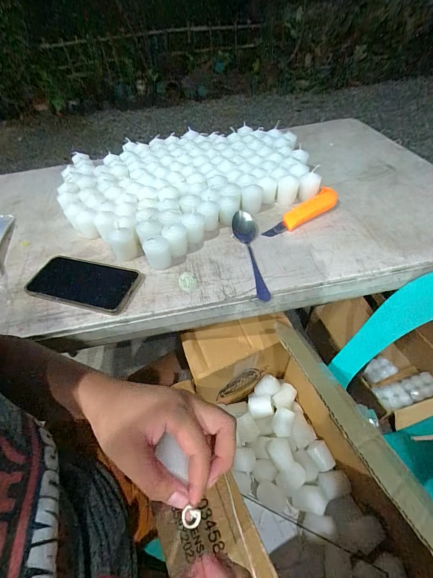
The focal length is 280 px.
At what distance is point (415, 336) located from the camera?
1021 millimetres

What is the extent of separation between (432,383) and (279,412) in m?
0.797

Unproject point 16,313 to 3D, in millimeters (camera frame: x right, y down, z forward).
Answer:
(-277, 34, 391)

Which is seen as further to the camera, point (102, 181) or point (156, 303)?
point (102, 181)

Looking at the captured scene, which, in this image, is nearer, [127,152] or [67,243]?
[67,243]

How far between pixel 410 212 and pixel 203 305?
397 mm

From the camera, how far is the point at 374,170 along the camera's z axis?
60.3cm

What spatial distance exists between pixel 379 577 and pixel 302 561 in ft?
0.342

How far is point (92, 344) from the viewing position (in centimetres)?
39.3

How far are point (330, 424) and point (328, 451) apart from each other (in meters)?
0.052

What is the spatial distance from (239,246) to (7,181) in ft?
2.024

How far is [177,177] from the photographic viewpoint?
21.56 inches

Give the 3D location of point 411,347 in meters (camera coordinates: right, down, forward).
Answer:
(0.707, 0.212, 1.036)

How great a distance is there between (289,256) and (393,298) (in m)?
0.176

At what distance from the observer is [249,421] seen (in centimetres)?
52.5

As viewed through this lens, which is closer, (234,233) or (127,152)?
(234,233)

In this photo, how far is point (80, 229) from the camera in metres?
0.499

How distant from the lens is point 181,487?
19.9cm

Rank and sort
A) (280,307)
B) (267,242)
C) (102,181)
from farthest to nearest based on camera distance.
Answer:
(102,181) > (267,242) > (280,307)

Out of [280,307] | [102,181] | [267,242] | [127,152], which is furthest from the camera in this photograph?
[127,152]

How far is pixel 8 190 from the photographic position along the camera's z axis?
0.656 m

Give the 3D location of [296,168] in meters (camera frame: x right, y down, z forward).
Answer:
(0.151, -0.226, 0.538)

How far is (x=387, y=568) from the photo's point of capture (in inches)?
15.79
